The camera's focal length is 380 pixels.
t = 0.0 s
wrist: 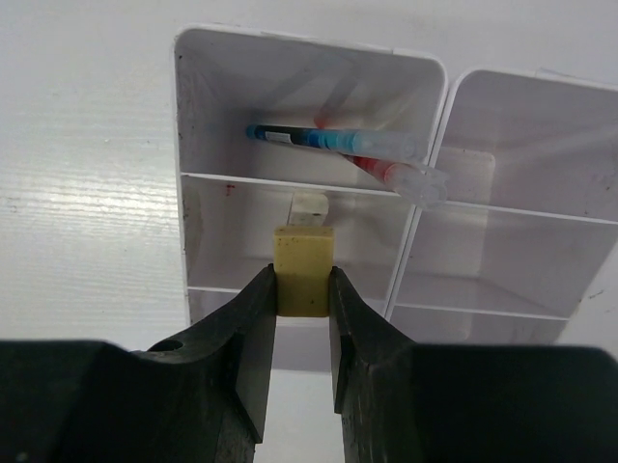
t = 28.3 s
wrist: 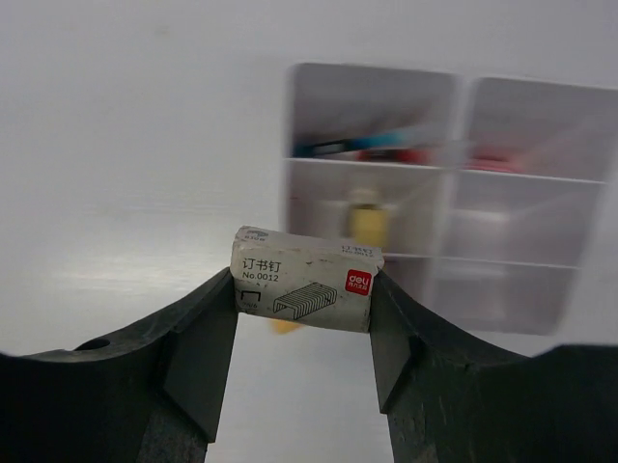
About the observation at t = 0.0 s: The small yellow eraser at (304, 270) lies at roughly 5.4 inches from the camera.
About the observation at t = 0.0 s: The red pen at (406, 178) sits 5.7 inches from the camera.
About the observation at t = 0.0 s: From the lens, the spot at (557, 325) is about 7.6 inches away.
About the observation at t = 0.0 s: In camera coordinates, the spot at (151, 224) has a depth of 10.0 inches.
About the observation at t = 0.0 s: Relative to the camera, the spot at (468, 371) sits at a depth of 1.3 inches.
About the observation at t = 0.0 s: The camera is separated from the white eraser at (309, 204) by 8.2 inches.
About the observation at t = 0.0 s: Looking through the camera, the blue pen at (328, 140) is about 6.8 inches away.
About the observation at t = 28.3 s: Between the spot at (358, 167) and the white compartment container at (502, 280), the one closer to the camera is the spot at (358, 167).
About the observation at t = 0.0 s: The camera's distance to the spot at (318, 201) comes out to 8.2 inches.
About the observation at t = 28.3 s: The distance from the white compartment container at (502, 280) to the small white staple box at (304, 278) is 9.8 inches.
